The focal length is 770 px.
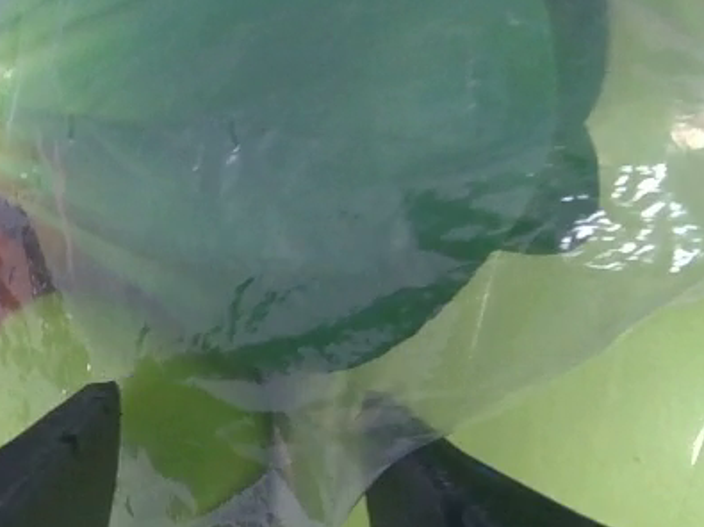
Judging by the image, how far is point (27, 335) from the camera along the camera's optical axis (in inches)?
6.36

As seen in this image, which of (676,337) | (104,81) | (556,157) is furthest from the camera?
(676,337)

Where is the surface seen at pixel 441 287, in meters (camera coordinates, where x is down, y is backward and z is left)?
(0.004, -0.121, -0.013)

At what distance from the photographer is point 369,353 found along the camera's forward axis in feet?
0.42

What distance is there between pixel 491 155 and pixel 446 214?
11 mm

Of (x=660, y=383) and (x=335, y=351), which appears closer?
(x=335, y=351)

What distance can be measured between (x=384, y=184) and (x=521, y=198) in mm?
20

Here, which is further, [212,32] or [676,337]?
[676,337]

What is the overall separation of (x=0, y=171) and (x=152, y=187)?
41 millimetres

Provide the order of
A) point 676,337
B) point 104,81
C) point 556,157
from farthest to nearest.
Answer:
point 676,337, point 104,81, point 556,157

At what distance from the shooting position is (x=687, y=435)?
23.4 centimetres

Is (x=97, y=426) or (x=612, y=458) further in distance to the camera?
(x=612, y=458)

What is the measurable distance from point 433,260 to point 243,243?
0.105 ft

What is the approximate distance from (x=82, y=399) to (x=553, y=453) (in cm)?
16.2

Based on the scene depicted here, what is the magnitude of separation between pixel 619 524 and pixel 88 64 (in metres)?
0.20

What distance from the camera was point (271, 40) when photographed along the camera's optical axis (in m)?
0.13

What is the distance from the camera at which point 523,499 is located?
9.4cm

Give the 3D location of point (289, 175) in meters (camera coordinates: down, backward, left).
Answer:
(-0.014, -0.127, 0.011)

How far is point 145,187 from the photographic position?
13.6 centimetres

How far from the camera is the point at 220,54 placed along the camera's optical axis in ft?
0.43

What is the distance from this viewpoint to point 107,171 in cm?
13.9

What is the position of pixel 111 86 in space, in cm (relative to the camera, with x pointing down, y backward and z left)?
(-3.2, -13.9, 4.4)

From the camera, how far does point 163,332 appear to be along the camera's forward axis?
140 mm
